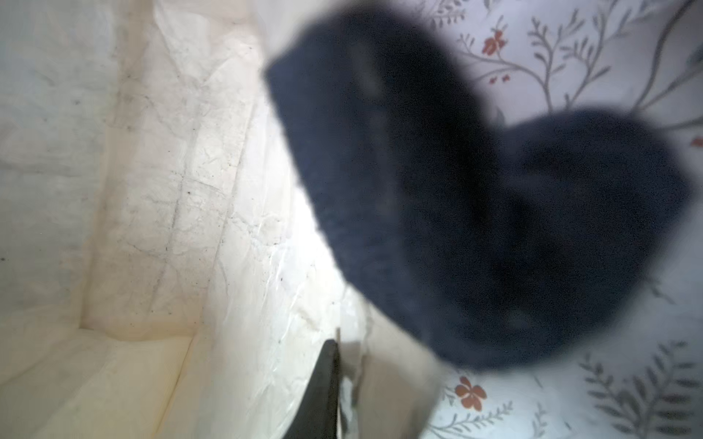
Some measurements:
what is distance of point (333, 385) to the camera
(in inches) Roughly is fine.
3
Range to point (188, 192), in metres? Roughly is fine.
0.20
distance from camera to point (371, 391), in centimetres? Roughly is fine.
7
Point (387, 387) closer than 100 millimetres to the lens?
Yes
